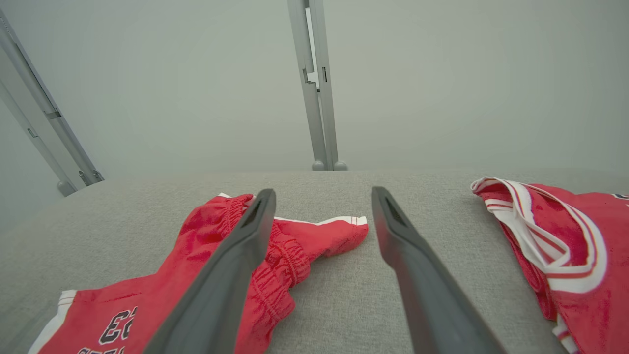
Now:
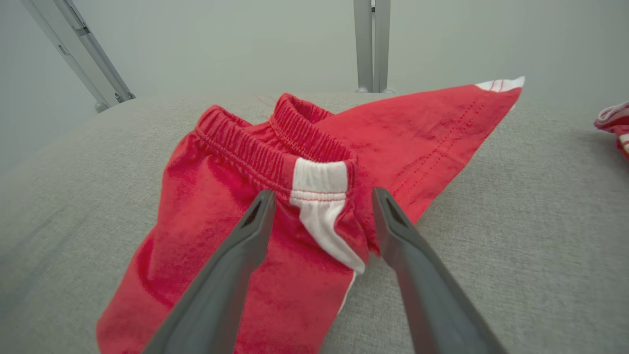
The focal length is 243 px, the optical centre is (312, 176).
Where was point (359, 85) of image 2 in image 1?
[315, 158]
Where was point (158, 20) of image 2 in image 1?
[132, 108]
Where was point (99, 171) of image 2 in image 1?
[73, 256]
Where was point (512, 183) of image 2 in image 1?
hidden
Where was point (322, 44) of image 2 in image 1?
[281, 127]
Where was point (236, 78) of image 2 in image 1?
[204, 155]
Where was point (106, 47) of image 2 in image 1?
[77, 129]
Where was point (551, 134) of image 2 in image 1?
[445, 200]
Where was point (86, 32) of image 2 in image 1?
[57, 116]
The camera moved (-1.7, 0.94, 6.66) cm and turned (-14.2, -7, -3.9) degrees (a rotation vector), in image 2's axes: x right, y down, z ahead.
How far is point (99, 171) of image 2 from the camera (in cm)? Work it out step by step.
Match in image 1: (73, 256)
Lens distortion: too large to triangulate
Depth: about 29.0 cm
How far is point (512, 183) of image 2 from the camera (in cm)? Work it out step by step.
Match in image 1: hidden, so can't triangulate
Depth: about 17.7 cm
